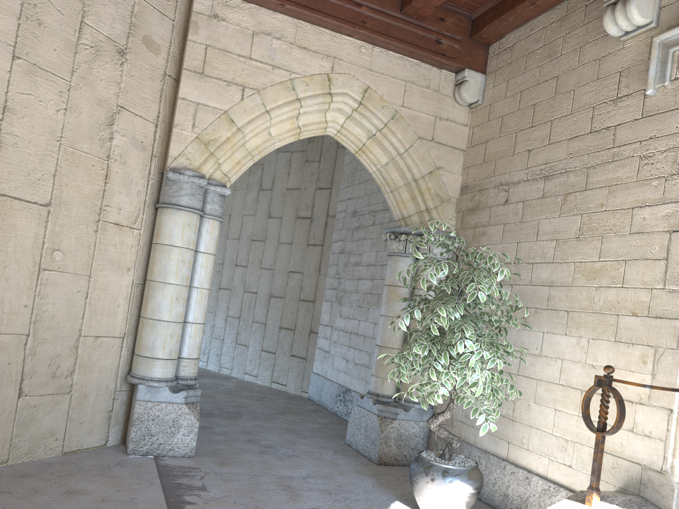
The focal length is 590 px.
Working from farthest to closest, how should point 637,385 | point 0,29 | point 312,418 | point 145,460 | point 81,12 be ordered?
1. point 312,418
2. point 145,460
3. point 81,12
4. point 0,29
5. point 637,385

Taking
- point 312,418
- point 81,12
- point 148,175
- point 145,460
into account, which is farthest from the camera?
point 312,418

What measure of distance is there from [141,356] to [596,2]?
135 inches

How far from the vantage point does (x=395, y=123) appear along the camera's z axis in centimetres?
424

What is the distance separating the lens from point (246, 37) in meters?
3.82

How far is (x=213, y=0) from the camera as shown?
373cm

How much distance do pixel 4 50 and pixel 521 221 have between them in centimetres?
299

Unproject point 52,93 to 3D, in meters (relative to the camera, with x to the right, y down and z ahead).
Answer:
(-1.49, -0.97, 3.04)

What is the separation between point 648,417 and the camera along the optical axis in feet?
8.85

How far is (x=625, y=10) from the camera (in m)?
2.98

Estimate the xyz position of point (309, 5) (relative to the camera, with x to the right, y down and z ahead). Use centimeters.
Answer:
(-19, -181, 385)

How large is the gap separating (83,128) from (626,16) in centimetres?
292

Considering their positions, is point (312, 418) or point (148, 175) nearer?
point (148, 175)

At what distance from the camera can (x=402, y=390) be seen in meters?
4.34

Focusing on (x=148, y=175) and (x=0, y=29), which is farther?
(x=148, y=175)

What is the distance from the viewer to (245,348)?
7.45 metres

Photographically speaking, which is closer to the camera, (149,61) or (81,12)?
(81,12)

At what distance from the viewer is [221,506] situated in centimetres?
291

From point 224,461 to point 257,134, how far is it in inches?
84.8

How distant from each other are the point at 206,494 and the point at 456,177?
9.29 ft

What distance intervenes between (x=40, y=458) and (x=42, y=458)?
1 cm

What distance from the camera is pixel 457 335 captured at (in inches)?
114

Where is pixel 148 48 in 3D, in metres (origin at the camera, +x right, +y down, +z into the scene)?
(-1.16, -1.42, 3.58)
